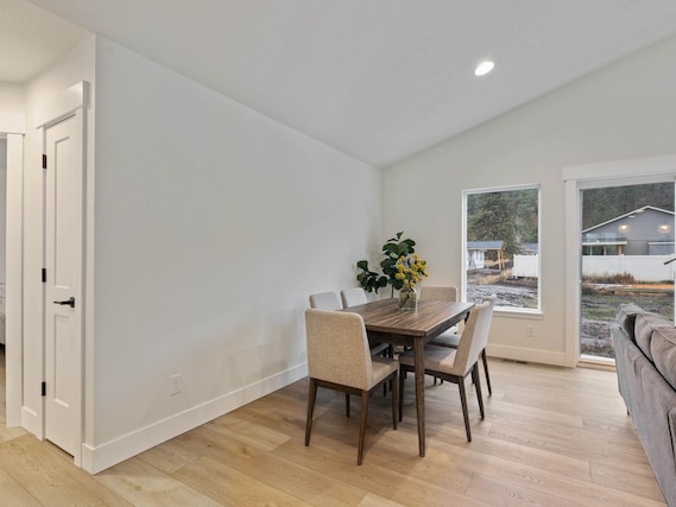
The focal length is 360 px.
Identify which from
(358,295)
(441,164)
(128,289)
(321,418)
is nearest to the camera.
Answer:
(128,289)

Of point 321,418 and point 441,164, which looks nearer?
point 321,418

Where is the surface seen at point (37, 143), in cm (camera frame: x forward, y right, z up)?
(249, -200, 74)

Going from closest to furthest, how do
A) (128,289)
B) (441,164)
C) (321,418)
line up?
1. (128,289)
2. (321,418)
3. (441,164)

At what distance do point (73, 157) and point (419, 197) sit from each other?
146 inches

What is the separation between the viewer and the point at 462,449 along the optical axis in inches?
88.6

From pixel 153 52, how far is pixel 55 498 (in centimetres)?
253

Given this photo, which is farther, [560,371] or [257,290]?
[560,371]

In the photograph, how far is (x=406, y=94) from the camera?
332cm

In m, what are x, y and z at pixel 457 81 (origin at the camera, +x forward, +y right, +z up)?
(3.29, 1.11, 1.59)

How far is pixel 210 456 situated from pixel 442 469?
4.54 feet

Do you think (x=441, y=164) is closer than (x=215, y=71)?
No

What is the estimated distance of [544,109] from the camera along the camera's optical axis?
396 cm

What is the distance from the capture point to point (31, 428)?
2541mm

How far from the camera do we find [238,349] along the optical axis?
9.67ft

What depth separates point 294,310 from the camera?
353 centimetres

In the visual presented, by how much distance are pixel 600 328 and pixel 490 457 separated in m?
2.61

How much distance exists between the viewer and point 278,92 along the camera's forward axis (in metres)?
2.90

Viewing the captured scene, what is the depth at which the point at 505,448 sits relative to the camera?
2.25 metres

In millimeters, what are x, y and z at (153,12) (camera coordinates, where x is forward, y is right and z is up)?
(1977, -985, 1295)

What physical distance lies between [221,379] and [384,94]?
278 centimetres

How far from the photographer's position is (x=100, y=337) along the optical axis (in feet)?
6.92

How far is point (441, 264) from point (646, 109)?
2.60 metres
